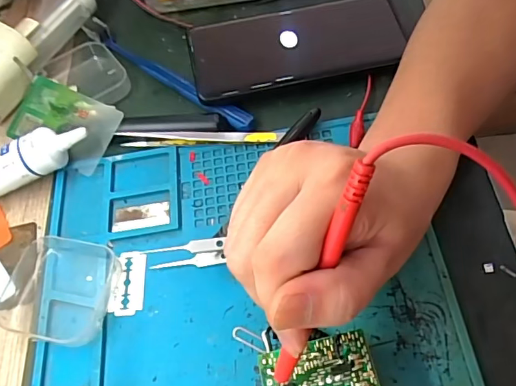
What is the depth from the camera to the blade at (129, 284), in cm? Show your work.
Edges: (136, 251), (122, 316)
Physical span parallel to the image plane ≈ 4.3 cm
Apparent span = √((136 − 122)² + (316 − 251)²) = 66 px
Focal length ≈ 460 px
Distance = focal length × physical span / apparent span = 460 × 4.3 / 66 = 30.0 cm
